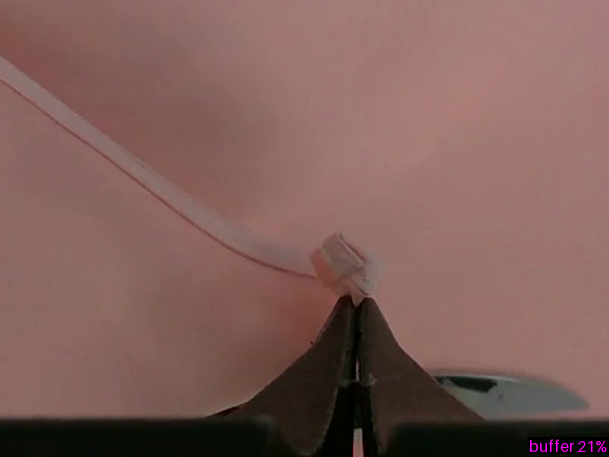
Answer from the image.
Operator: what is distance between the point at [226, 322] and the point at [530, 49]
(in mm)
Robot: about 159 mm
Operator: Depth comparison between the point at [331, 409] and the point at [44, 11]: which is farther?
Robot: the point at [44, 11]
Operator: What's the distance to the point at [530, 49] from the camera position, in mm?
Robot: about 232 mm
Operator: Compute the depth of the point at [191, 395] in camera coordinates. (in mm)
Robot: about 197 mm
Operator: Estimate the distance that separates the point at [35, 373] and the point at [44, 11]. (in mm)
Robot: about 108 mm
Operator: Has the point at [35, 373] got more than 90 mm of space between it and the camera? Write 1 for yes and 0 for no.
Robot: 1
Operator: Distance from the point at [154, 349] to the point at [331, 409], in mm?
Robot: about 124 mm
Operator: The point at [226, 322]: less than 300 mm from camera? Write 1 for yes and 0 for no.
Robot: 1
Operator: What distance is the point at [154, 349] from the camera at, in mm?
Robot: about 194 mm
